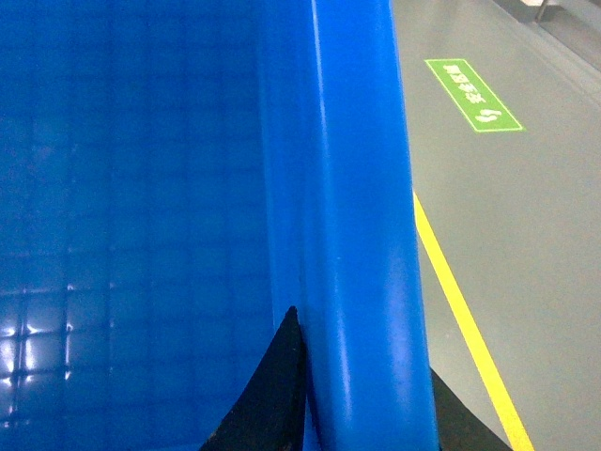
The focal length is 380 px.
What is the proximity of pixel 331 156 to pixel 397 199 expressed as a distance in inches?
0.53

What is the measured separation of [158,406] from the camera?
197 millimetres

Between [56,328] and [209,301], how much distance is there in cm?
8.2

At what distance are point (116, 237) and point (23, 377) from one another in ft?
0.280

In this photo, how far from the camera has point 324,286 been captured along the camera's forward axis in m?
0.065

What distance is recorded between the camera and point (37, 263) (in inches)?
8.15

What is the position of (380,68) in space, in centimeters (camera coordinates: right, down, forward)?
(1.3, -3.0, 6.9)

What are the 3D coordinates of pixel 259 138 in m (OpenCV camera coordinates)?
(-0.029, -0.058, 0.231)

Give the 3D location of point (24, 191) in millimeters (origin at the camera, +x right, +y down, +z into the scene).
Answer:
(-161, -24, 213)

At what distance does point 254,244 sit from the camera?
0.716ft

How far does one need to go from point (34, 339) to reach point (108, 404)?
0.054 metres

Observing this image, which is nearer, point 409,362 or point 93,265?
point 409,362

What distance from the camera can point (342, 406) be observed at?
6.1 centimetres

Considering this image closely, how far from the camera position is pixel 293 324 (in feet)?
0.282

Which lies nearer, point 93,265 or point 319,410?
point 319,410

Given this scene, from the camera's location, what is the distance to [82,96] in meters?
0.226

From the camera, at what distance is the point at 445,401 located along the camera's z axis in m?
0.062

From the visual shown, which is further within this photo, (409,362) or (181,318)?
(181,318)

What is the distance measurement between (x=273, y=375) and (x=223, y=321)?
14.8 cm

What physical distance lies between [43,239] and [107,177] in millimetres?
49

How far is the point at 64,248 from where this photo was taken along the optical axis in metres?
0.210
